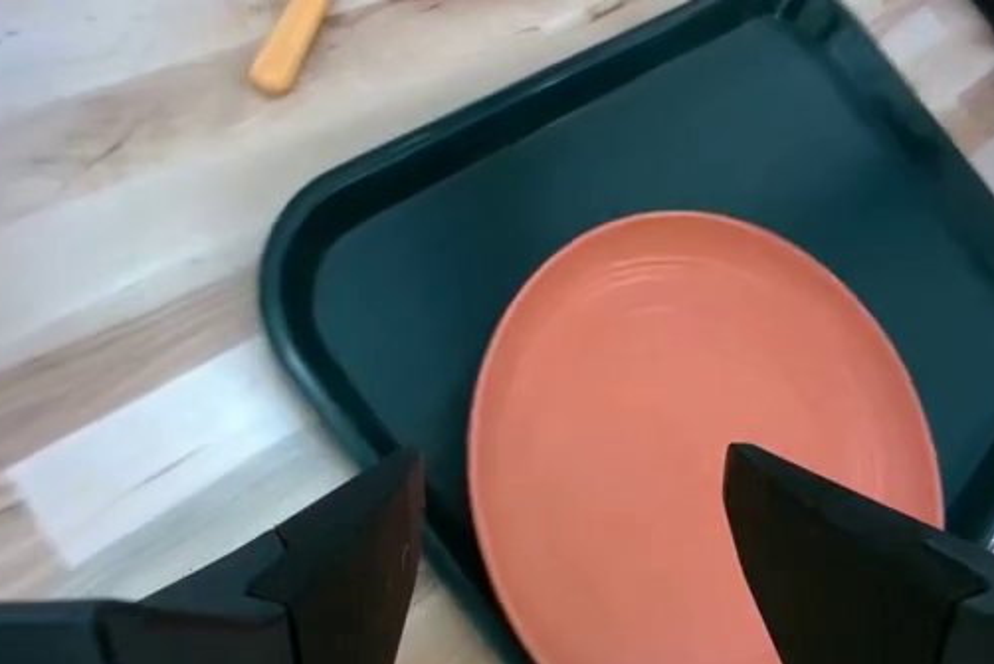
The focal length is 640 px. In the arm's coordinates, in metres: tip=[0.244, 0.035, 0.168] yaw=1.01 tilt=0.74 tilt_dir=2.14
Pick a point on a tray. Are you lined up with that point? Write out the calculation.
Tray: at (739, 111)
Where the gripper would land if lowered vertically: (385, 532)
Error right in the picture: about 0.214 m
Error up in the picture: about 0.268 m
Picture right, in the arm's axes = (cos(yaw), sin(yaw)) = (cos(1.01), sin(1.01)) = (0.532, 0.847)
Picture up, in the arm's axes = (-sin(yaw), cos(yaw)) = (-0.847, 0.532)
Move = error right * picture right + error up * picture up = 0.214 * (0.532, 0.847) + 0.268 * (-0.847, 0.532) = (-0.113, 0.324) m
New position = tip + move = (0.244, 0.035) + (-0.113, 0.324) = (0.131, 0.359) m
Length of the move = sqrt((-0.113)^2 + 0.324^2) = 0.343 m
Lined up (within 0.02 m)? 0.343 >= 0.02, so no
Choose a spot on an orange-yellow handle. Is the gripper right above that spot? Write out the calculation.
Orange-yellow handle: at (278, 62)
Where the gripper would land if lowered vertically: (385, 532)
Error right in the picture: about -0.065 m
Error up in the picture: about 0.215 m
Picture right, in the arm's axes = (cos(yaw), sin(yaw)) = (cos(1.01), sin(1.01)) = (0.532, 0.847)
Picture up, in the arm's axes = (-sin(yaw), cos(yaw)) = (-0.847, 0.532)
Move = error right * picture right + error up * picture up = -0.065 * (0.532, 0.847) + 0.215 * (-0.847, 0.532) = (-0.217, 0.059) m
New position = tip + move = (0.244, 0.035) + (-0.217, 0.059) = (0.027, 0.094) m
Length of the move = sqrt((-0.217)^2 + 0.059^2) = 0.225 m
Lined up (within 0.02 m)? 0.225 >= 0.02, so no
